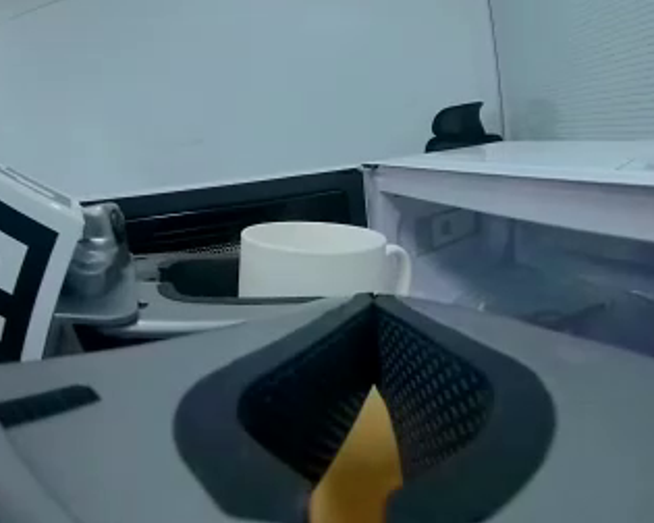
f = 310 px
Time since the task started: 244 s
I need to know which is nearer the camera, the cup seen at (312, 260) or pixel (173, 75).
The cup seen at (312, 260).
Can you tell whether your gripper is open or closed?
No, I can't clearly tell from this view whether it is open or closed.
Give an estimate of the distance between pixel (464, 38) and the cup seen at (312, 260).
Approx. 6.5 ft.
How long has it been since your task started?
244 seconds
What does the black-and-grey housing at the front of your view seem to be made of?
Plastic, by the look of it
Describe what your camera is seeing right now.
I see a white mug behind a grey and black housing with a yellow-orange pointed piece in front, a white open-fronted box-like unit on the right, and a pale wall behind.
Pick the farther one: pixel (333, 42) or pixel (189, 171).
Pixel (189, 171).
